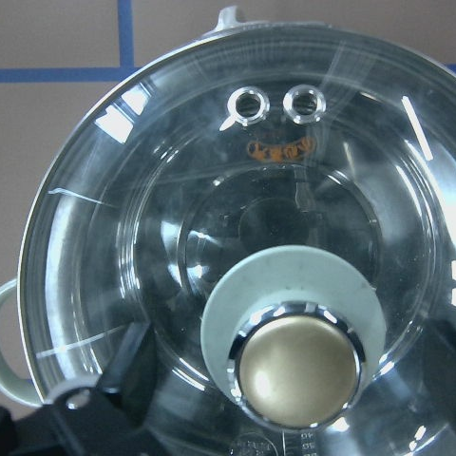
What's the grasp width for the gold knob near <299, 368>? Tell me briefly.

37 mm or so.

